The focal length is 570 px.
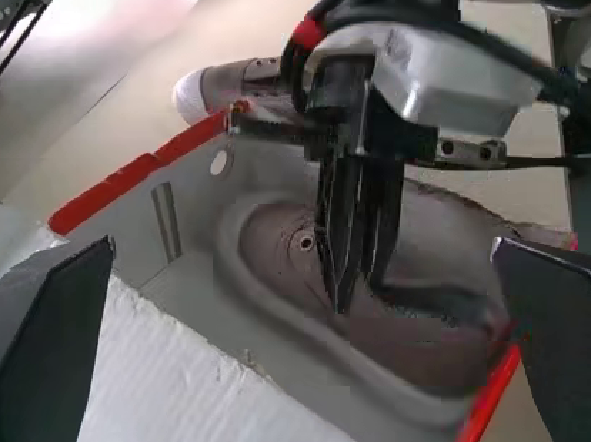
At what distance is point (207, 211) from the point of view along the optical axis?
0.34 m

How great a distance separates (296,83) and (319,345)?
134 millimetres

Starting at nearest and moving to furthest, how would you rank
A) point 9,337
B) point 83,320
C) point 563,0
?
point 9,337, point 83,320, point 563,0

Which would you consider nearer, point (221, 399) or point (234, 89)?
point (221, 399)

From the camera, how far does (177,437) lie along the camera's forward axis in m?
0.19

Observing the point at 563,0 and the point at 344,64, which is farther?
the point at 563,0

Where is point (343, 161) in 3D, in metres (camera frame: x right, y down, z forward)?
(0.020, -0.025, 0.242)

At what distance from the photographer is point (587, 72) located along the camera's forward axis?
2.927ft

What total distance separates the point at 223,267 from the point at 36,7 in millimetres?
324

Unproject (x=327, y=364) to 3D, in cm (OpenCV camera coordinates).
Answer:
(1.6, 7.3, 28.5)

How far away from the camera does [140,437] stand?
18.9 cm

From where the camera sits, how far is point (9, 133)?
0.42 meters

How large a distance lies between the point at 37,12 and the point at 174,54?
4.96 inches

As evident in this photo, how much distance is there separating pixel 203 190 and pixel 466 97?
0.17 metres

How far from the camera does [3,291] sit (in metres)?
0.07

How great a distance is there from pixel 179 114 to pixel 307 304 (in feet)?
0.70

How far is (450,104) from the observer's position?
199 mm

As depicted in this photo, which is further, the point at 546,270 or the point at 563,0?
the point at 563,0

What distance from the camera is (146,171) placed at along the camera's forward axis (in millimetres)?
286

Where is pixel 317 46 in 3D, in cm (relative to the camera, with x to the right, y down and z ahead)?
(0.8, -6.9, 22.5)

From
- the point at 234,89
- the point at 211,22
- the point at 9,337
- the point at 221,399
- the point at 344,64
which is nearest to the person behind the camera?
the point at 9,337

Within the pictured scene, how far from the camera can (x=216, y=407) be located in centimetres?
18.9

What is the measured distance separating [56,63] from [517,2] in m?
0.39
